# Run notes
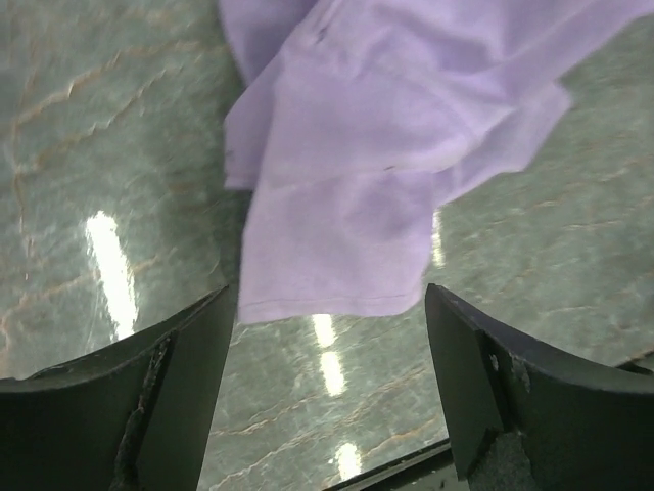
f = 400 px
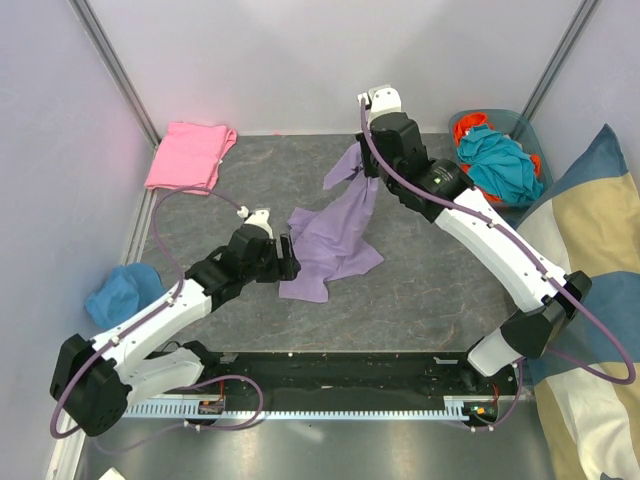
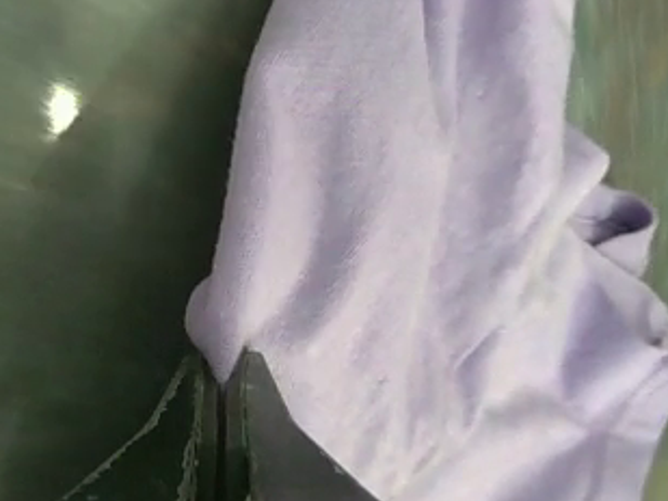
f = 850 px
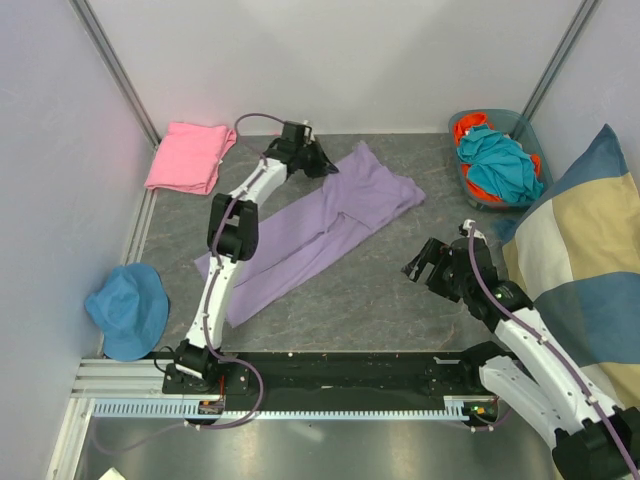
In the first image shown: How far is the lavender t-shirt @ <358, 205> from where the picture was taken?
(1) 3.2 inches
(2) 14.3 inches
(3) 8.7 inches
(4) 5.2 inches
(3) 8.7 inches
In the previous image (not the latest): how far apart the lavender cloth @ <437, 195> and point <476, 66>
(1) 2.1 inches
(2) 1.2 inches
(2) 1.2 inches
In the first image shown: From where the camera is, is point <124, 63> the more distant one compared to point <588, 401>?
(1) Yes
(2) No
(1) Yes
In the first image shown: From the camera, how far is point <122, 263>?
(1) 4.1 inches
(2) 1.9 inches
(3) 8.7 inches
(3) 8.7 inches
